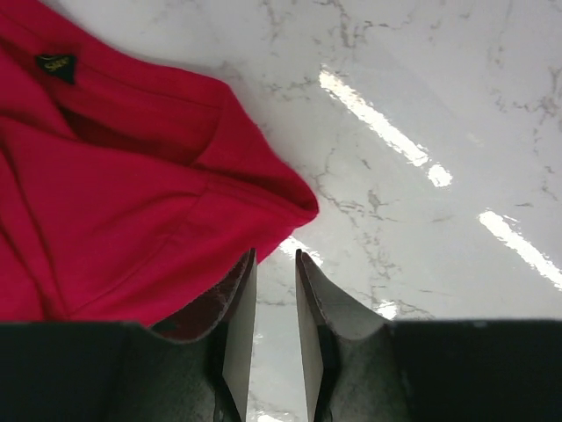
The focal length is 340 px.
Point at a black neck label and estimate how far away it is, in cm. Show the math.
Location: (59, 65)
Opposite edges: (41, 69), (74, 69)
Apparent size = 74 - 41 = 33 px
True size: about 1.4 cm
Depth = focal length * true size / apparent size = 340 * 1.4 / 33 = 14.4 cm
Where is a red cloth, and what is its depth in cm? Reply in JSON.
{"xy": [141, 180], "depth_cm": 17.9}
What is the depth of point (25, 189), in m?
0.18
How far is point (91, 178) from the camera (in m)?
0.18
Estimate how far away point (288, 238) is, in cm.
19.9
